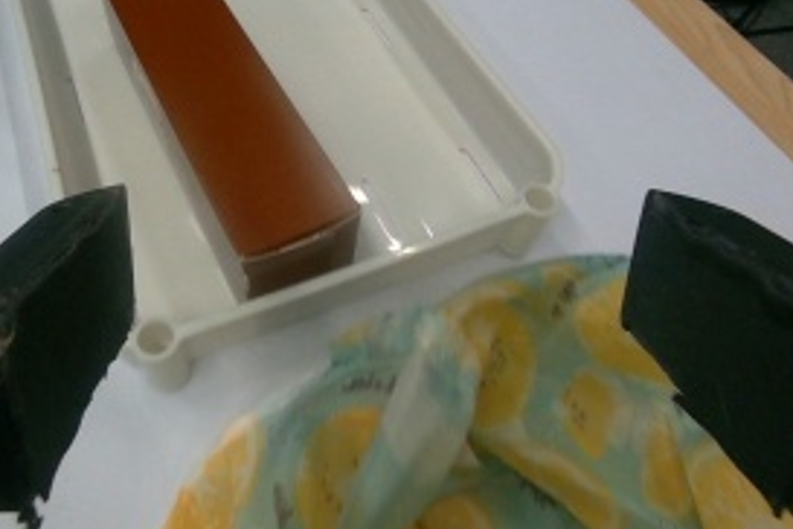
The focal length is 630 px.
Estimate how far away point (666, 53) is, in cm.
37.7
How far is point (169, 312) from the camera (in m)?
0.26
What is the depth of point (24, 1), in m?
0.33
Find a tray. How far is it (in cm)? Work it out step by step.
Pixel: (442, 155)
Edges: (42, 149), (430, 0)
Apparent size = √((430 - 42)² + (149 - 0)²) = 416 px
True size ≈ 20.7 cm
Distance = focal length · true size / apparent size = 630 · 20.7 / 416 = 31.3 cm
